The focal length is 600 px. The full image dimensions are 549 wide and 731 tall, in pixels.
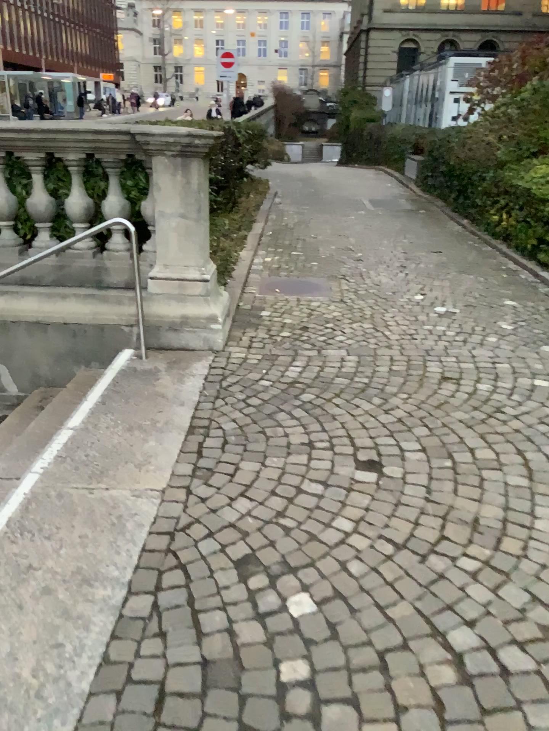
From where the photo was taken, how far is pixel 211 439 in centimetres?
306

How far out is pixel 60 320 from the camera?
420cm

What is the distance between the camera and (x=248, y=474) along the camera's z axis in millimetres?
2777

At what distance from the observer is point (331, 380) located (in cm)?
381

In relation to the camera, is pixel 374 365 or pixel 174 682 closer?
pixel 174 682

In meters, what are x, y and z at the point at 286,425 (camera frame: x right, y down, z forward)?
(0.07, 0.36, 3.24)

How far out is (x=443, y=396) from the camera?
11.7ft

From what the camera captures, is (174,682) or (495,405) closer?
(174,682)

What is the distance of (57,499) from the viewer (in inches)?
101

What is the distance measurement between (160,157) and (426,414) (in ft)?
7.67

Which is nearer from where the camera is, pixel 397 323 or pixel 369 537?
pixel 369 537

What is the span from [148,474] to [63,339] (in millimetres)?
1880

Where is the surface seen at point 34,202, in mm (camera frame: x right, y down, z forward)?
(-1682, -1091, 4250)

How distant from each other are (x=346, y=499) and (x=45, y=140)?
3.15 meters

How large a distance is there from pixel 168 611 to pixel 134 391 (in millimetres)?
1798

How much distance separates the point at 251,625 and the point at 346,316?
10.8 feet

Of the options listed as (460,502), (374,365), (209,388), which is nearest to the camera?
(460,502)

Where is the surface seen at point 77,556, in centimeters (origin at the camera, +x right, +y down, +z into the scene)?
(-72, 73, 221)

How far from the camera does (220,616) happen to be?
6.47 feet

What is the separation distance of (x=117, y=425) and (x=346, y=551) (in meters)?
1.47

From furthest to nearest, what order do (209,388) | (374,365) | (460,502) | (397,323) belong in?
(397,323)
(374,365)
(209,388)
(460,502)

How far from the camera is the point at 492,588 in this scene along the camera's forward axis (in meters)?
2.09

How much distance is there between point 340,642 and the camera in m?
1.89
